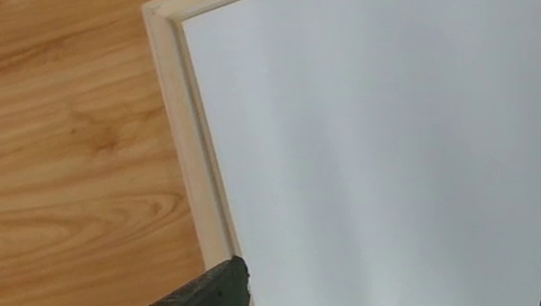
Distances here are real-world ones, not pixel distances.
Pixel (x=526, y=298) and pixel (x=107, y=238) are 11 in apart.
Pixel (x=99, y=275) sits 17 in from the camera.
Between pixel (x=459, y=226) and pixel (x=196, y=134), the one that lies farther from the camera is pixel (x=196, y=134).
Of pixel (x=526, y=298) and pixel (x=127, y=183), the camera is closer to pixel (x=526, y=298).
